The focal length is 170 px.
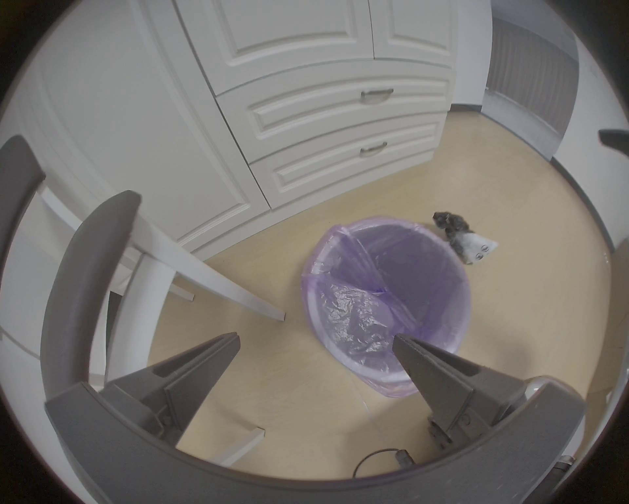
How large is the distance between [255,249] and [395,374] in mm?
548

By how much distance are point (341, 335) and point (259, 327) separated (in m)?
0.33

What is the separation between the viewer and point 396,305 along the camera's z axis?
26.5cm

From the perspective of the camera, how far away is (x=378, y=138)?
1.582 ft

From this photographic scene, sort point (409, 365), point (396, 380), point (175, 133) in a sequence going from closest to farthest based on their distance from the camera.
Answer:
1. point (409, 365)
2. point (396, 380)
3. point (175, 133)

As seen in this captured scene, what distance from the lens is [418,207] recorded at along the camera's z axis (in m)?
0.55

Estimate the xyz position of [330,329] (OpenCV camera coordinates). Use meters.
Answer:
(0.021, 0.096, 0.205)

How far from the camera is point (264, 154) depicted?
0.39m

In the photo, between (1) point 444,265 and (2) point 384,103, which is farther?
(2) point 384,103

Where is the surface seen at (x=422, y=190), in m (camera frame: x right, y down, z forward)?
(0.435, -0.251, 0.589)

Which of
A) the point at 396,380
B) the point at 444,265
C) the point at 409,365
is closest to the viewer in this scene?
the point at 409,365

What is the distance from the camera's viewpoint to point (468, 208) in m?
0.51

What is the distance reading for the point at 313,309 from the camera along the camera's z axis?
0.21 meters

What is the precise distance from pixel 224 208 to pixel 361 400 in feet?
2.08

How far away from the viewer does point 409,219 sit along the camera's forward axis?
1.753 ft

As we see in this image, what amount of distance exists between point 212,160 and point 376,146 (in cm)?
50.1

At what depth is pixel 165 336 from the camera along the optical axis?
18.69 inches

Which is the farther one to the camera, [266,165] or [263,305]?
[266,165]

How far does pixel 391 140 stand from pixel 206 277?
0.67m

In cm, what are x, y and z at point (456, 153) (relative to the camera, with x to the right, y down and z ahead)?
(80.2, -56.5, 69.2)

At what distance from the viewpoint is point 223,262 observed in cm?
58.9

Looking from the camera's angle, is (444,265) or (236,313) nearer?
(444,265)

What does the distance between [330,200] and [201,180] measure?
0.45 meters
